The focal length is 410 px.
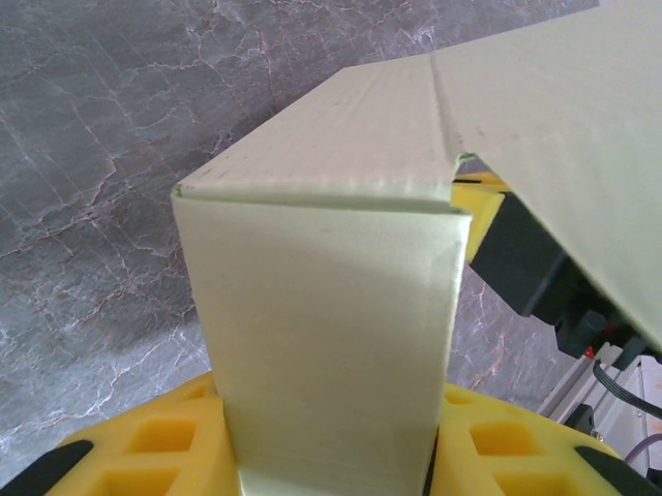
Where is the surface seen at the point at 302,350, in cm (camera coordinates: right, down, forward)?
(-0.4, 1.6, 6.5)

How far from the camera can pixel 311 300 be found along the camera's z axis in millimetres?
61

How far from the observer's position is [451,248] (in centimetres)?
5.3

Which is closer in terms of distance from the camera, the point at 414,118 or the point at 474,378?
the point at 414,118

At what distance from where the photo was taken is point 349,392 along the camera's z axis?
67 mm

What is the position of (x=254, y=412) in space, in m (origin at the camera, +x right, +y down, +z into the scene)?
(-0.013, 0.030, 0.074)

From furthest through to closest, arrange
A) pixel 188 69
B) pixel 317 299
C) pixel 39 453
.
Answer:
pixel 188 69
pixel 39 453
pixel 317 299

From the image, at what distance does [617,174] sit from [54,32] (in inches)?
6.61

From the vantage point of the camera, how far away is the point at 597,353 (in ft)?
0.555

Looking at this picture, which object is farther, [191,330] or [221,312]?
[191,330]

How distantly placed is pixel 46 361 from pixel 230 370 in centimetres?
10.4

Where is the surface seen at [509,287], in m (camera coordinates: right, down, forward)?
(0.083, 0.017, 0.182)

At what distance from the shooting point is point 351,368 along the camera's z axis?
0.065 meters

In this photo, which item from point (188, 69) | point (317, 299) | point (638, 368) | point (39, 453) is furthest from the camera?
point (638, 368)

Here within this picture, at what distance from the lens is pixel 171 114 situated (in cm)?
16.2

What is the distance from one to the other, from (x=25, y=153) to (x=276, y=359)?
12.2 cm

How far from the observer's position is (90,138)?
0.144m

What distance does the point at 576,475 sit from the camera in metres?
0.055

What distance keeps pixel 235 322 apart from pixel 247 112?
0.141 metres

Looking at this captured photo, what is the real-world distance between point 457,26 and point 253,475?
1.015ft

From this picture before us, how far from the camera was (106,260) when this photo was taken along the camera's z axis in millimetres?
148

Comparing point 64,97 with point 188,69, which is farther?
point 188,69

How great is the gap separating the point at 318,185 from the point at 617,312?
6.45 inches
